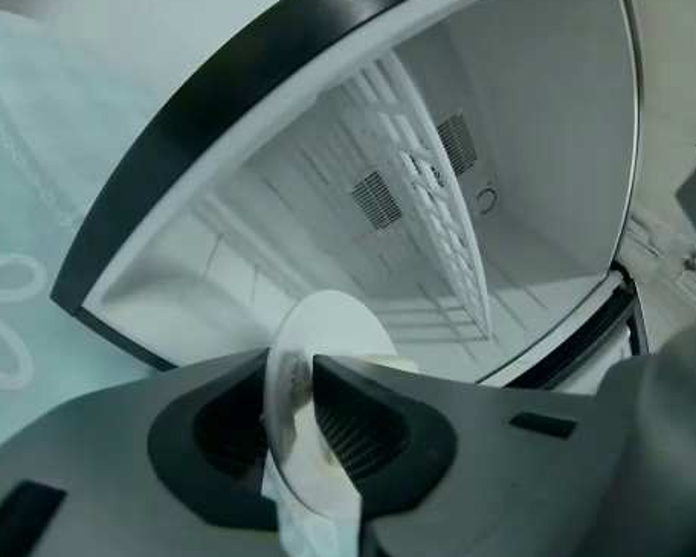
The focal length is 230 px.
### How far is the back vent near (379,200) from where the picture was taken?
About 314 mm.

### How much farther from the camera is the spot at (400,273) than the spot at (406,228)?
Looks like 61 mm.

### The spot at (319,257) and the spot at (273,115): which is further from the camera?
I think the spot at (319,257).

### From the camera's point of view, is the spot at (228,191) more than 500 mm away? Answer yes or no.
no

